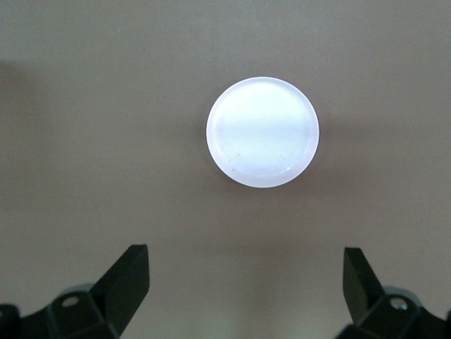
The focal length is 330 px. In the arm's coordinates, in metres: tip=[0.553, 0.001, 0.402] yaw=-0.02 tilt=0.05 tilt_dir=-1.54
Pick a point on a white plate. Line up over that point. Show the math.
White plate: at (262, 128)
Where the gripper would land: (261, 131)
Error right in the image ≈ 0.002 m
Error up in the image ≈ 0.005 m
Image right, in the arm's axes = (cos(yaw), sin(yaw)) = (cos(-0.02), sin(-0.02)) = (1.000, -0.020)
Image up, in the arm's axes = (-sin(yaw), cos(yaw)) = (0.020, 1.000)
Move = error right · image right + error up · image up = 0.002 · (1.000, -0.020) + 0.005 · (0.020, 1.000) = (0.002, 0.005) m
Goal = tip + move = (0.553, 0.001) + (0.002, 0.005) = (0.555, 0.006) m
Distance to move = √(0.002² + 0.005²) = 0.005 m
Already lined up (within 0.02 m)? 0.005 < 0.02, so yes
